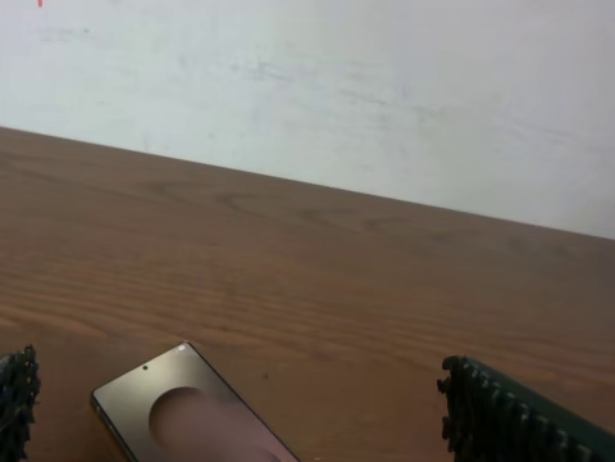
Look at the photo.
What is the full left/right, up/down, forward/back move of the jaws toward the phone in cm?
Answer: Left by 4.4 cm; down by 14.2 cm; forward by 10.7 cm
